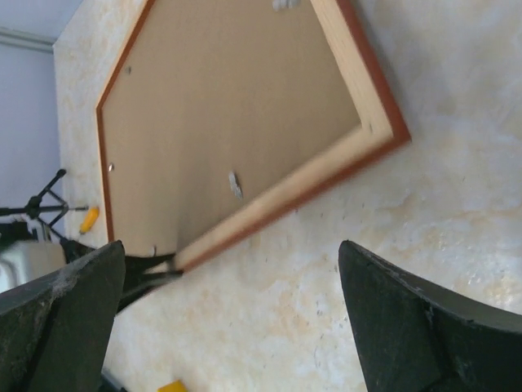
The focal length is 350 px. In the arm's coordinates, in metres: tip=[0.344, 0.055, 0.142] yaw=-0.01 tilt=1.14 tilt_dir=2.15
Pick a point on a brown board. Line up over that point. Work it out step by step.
Brown board: pixel (247, 102)
Where the gripper would land: (383, 229)
Gap right in the image ≈ -0.114 m
Gap up in the image ≈ 0.102 m
Image right, in the arm's axes = (cos(yaw), sin(yaw)) = (cos(-0.01), sin(-0.01)) = (1.000, -0.010)
Image up, in the arm's axes = (-sin(yaw), cos(yaw)) = (0.010, 1.000)
Move = gap right * image right + gap up * image up = -0.114 * (1.000, -0.010) + 0.102 * (0.010, 1.000) = (-0.113, 0.103) m
Goal = tip + move = (0.344, 0.055) + (-0.113, 0.103) = (0.231, 0.158) m
Length of the move = sqrt((-0.113)^2 + 0.103^2) = 0.153 m
Lined up to begin with (within 0.02 m)? 0.153 >= 0.02, so no
